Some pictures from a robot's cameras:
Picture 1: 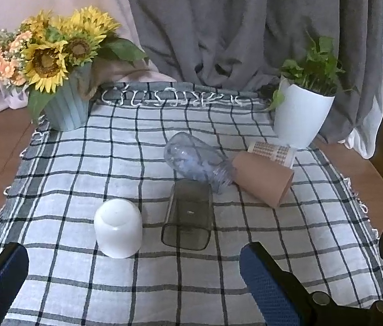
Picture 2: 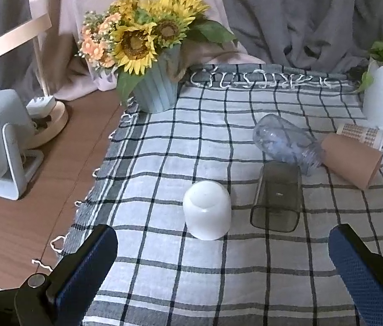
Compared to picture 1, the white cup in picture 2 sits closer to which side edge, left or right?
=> right
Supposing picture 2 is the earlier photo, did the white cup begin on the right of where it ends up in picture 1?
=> yes
